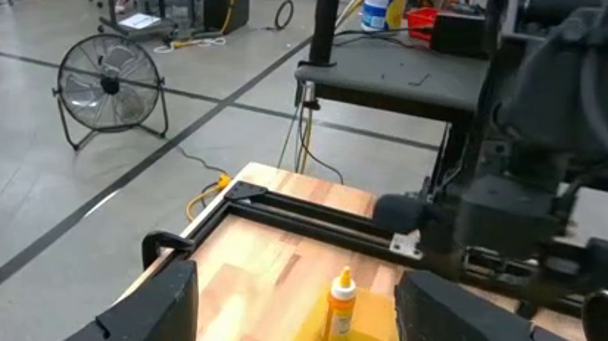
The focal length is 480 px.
The camera's distance to the spot at pixel (12, 100) comes out to 10.3 feet.
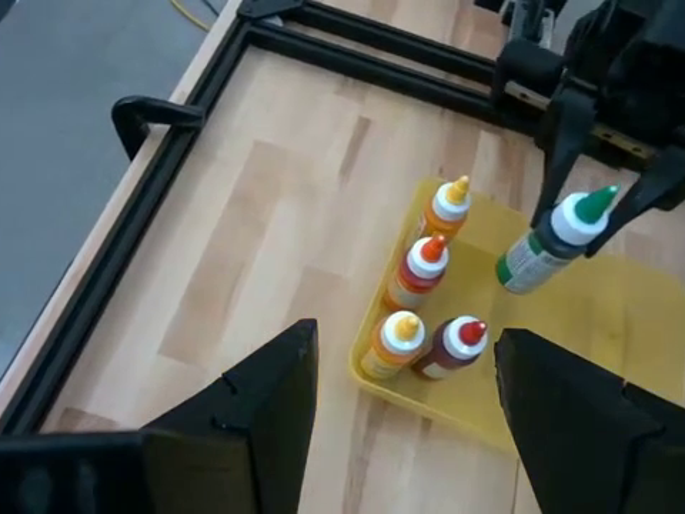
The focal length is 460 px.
The camera's distance to the spot at pixel (503, 156) comes out to 1.6 feet.
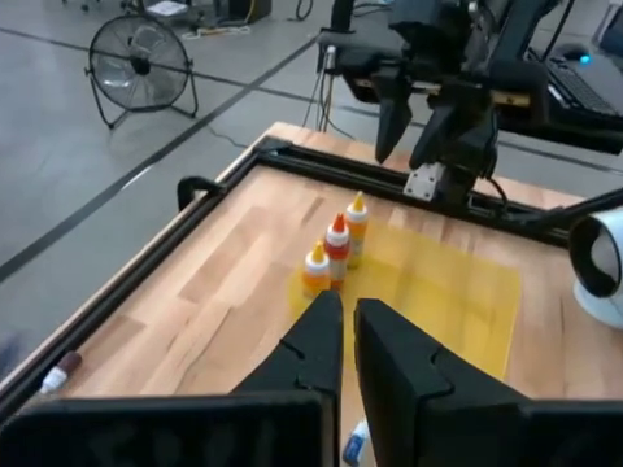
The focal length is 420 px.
The camera's distance to the spot at pixel (488, 240) comes out to 2.2 feet.
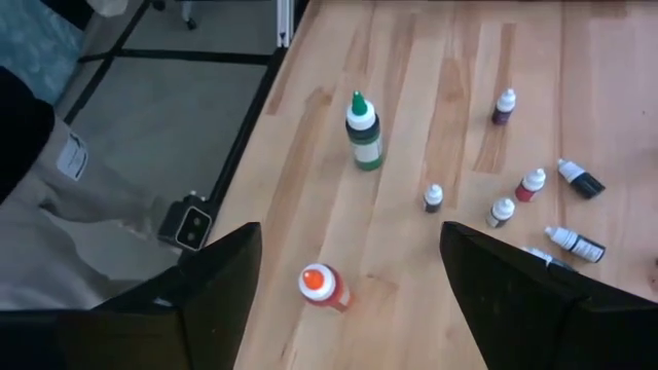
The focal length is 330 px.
The camera's distance to the spot at pixel (463, 80) comes out to 1.4 feet.
